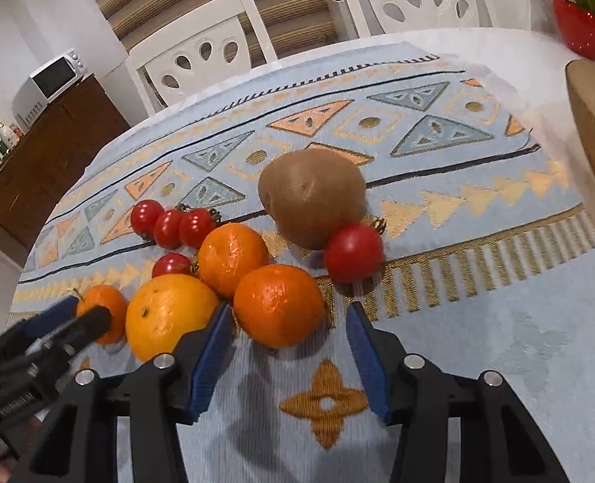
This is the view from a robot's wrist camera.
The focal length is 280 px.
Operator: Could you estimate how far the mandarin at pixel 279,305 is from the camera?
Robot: About 4.5 in.
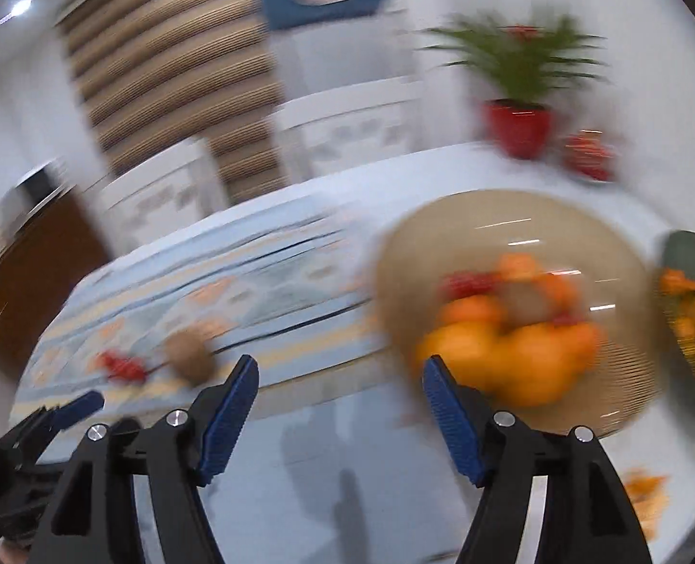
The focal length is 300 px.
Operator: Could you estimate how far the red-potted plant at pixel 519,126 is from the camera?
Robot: About 17.5 in.
